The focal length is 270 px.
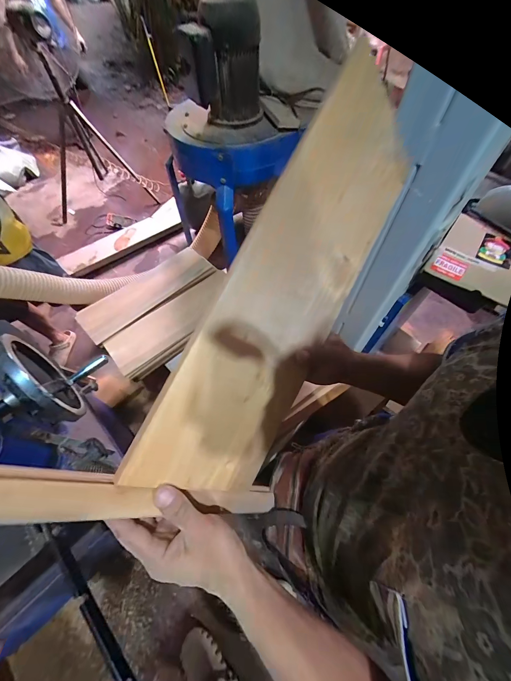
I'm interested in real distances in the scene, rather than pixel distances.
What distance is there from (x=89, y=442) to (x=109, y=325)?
0.53 metres

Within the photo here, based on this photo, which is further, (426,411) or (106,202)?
(106,202)

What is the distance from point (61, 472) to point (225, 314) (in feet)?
0.61

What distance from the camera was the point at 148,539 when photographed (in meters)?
0.25

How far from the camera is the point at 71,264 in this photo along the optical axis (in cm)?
197.0

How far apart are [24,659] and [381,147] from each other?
183.9cm

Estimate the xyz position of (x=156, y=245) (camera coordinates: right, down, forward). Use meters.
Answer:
(-0.784, -0.754, 2.145)

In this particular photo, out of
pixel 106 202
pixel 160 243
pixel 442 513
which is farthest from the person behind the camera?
pixel 106 202

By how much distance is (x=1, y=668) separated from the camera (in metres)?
0.93

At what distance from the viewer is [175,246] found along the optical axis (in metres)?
2.20

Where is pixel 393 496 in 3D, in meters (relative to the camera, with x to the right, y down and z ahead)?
(0.141, 0.160, 0.276)

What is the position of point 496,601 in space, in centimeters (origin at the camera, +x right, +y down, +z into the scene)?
(14.3, 15.5, 16.0)

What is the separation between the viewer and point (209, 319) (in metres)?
0.26

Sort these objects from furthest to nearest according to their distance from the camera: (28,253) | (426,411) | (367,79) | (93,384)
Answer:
(28,253) > (93,384) > (367,79) > (426,411)

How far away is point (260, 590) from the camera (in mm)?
269

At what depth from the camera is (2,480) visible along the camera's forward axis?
7.07 inches

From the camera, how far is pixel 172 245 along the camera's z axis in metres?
2.18

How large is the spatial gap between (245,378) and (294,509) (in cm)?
34.3

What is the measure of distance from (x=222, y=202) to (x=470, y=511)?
3.225ft

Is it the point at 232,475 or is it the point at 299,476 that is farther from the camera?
the point at 299,476

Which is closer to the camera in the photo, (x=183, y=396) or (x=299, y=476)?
(x=183, y=396)

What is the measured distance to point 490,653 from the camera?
0.15m

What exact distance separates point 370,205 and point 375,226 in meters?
0.03
